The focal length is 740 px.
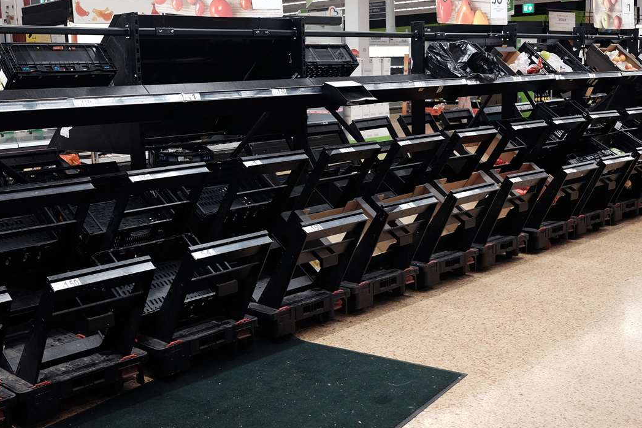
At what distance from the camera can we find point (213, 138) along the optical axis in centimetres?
431

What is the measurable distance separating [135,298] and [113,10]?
574 cm

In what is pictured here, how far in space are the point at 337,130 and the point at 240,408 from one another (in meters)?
2.49

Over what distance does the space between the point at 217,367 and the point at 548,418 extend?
1.39 meters

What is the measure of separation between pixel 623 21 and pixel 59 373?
8948 millimetres

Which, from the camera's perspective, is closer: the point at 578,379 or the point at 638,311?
the point at 578,379

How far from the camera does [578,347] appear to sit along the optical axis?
3.50 meters

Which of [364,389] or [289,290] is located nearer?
[364,389]

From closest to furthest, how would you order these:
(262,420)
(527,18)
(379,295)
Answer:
(262,420), (379,295), (527,18)

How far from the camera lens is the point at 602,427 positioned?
107 inches

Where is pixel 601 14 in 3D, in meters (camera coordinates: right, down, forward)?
(3.35, -2.39, 9.07)

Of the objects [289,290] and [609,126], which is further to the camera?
[609,126]

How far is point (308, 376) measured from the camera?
3.19 m

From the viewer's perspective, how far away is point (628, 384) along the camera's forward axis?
3094 mm

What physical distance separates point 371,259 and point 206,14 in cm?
256

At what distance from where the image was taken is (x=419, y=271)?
442cm

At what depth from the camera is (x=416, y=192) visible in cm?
435

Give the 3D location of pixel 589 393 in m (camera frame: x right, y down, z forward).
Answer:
(1.06, 0.71, 3.00)

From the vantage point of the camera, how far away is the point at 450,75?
5013mm

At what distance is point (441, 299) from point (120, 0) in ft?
17.6

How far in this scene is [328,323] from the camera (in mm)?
3891

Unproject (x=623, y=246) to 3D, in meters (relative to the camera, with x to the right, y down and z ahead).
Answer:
(2.17, 0.23, 5.47)

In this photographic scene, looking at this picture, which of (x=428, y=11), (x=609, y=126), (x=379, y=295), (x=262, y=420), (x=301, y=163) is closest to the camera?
(x=262, y=420)
